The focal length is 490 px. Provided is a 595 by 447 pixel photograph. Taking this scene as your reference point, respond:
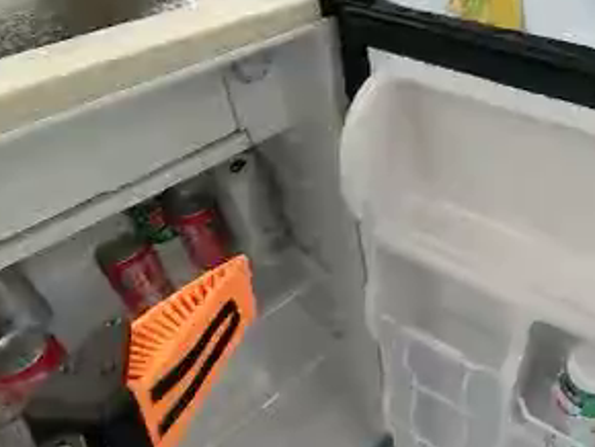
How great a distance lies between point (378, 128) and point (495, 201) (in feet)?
0.37

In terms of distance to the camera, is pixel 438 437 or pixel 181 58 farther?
pixel 438 437

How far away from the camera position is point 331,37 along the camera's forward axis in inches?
15.55

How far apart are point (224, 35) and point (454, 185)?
0.682 ft

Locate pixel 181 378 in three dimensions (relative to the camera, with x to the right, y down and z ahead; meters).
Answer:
(-0.029, 0.042, 0.155)

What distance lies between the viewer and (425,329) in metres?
0.49

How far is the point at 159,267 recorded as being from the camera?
0.68 meters

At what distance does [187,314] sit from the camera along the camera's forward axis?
162 millimetres

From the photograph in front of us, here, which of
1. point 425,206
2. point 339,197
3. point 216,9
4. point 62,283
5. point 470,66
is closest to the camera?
point 470,66

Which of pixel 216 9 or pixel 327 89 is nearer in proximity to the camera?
pixel 216 9

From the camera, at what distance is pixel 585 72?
25.0 cm

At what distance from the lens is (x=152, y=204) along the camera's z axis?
2.460 feet

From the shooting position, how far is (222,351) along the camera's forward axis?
179 millimetres

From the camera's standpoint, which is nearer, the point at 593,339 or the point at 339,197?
the point at 593,339

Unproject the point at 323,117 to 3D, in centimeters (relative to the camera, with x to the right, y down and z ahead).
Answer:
(2.4, -9.9, 46.6)

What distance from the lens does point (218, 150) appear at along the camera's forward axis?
519 mm

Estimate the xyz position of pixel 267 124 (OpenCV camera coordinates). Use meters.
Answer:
(-0.029, -0.102, 0.526)

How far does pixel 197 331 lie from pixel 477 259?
0.27 metres

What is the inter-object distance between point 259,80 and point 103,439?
40.0 cm

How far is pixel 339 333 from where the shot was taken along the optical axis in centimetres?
81.3

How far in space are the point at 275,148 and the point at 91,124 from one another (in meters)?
0.22

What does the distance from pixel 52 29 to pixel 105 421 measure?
315 millimetres

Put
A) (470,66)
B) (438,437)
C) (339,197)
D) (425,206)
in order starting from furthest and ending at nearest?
(438,437) → (339,197) → (425,206) → (470,66)
